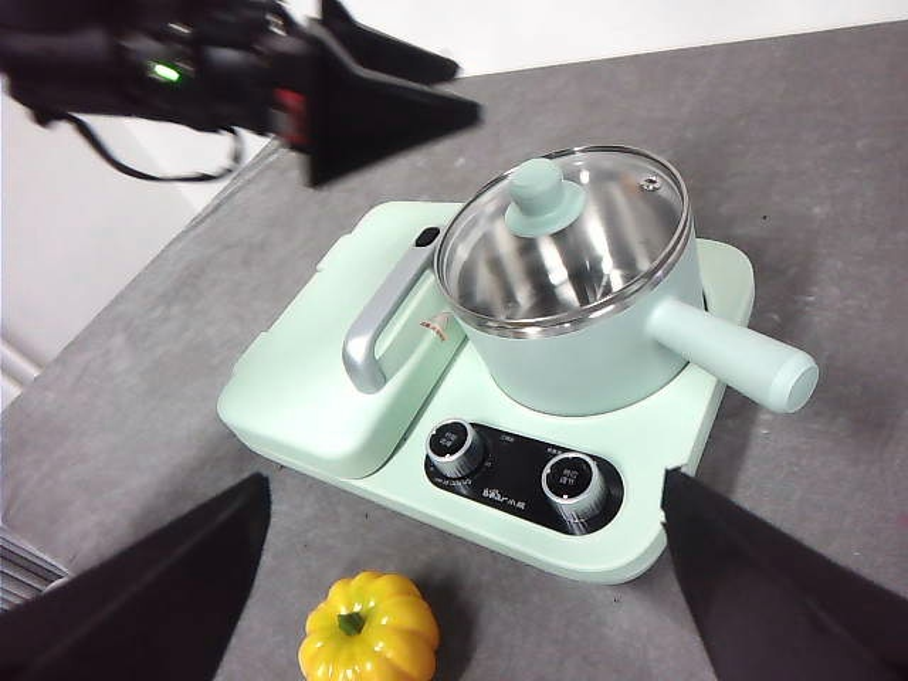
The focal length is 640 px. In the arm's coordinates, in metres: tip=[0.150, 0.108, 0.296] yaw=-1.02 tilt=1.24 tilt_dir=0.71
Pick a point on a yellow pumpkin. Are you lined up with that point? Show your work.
Yellow pumpkin: at (373, 630)
Spot straight below the gripper: below the image
Gap right in the image ~ -0.155 m
Gap up in the image ~ 0.088 m
Image right, in the arm's axes = (cos(yaw), sin(yaw)) = (cos(-1.02), sin(-1.02)) = (0.523, -0.852)
Image up, in the arm's axes = (-sin(yaw), cos(yaw)) = (0.852, 0.523)
Move = gap right * image right + gap up * image up = -0.155 * (0.523, -0.852) + 0.088 * (0.852, 0.523) = (-0.006, 0.178) m
New position = tip + move = (0.150, 0.108) + (-0.006, 0.178) = (0.144, 0.286) m
Distance to move = sqrt((-0.006)**2 + 0.178**2) = 0.178 m
Lined up (within 0.02 m)? 0.178 >= 0.02, so no
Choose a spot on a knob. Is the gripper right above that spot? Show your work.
Knob: at (575, 488)
Spot straight below the gripper: below the image
Gap right in the image ~ -0.022 m
Gap up in the image ~ 0.132 m
Image right, in the arm's axes = (cos(yaw), sin(yaw)) = (cos(-1.02), sin(-1.02)) = (0.523, -0.852)
Image up, in the arm's axes = (-sin(yaw), cos(yaw)) = (0.852, 0.523)
Move = gap right * image right + gap up * image up = -0.022 * (0.523, -0.852) + 0.132 * (0.852, 0.523) = (0.101, 0.088) m
New position = tip + move = (0.150, 0.108) + (0.101, 0.088) = (0.251, 0.196) m
Distance to move = sqrt(0.101**2 + 0.088**2) = 0.134 m
Lined up (within 0.02 m)? 0.134 >= 0.02, so no
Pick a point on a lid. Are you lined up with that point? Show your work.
Lid: at (582, 227)
Spot straight below the gripper: below the image
Gap right in the image ~ 0.023 m
Gap up in the image ~ 0.243 m
Image right, in the arm's axes = (cos(yaw), sin(yaw)) = (cos(-1.02), sin(-1.02)) = (0.523, -0.852)
Image up, in the arm's axes = (-sin(yaw), cos(yaw)) = (0.852, 0.523)
Move = gap right * image right + gap up * image up = 0.023 * (0.523, -0.852) + 0.243 * (0.852, 0.523) = (0.219, 0.107) m
New position = tip + move = (0.150, 0.108) + (0.219, 0.107) = (0.369, 0.215) m
Distance to move = sqrt(0.219**2 + 0.107**2) = 0.244 m
Lined up (within 0.02 m)? 0.244 >= 0.02, so no
